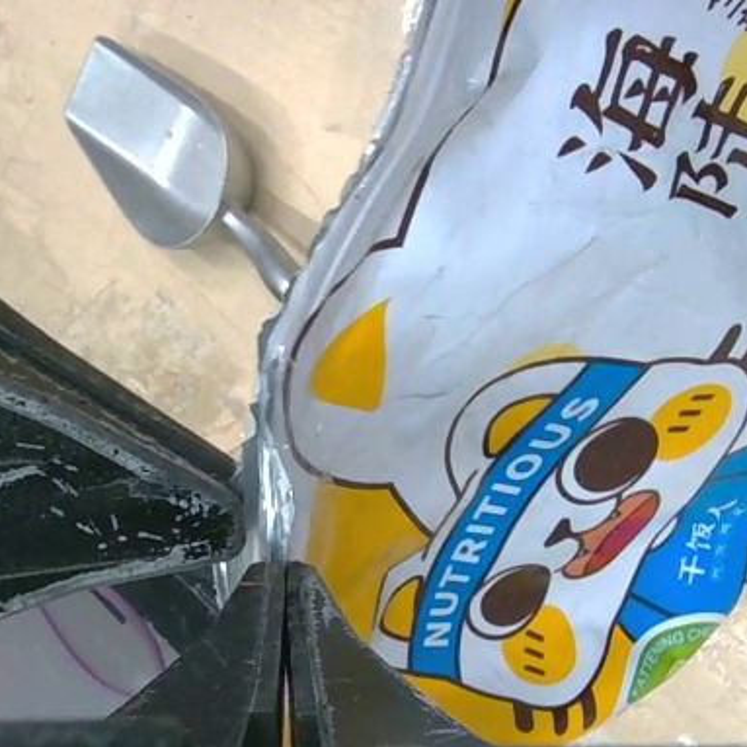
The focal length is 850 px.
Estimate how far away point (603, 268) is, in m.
0.162
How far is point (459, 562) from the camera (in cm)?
20.2
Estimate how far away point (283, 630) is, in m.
0.112
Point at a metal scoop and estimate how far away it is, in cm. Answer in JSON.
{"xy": [160, 145], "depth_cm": 47.5}
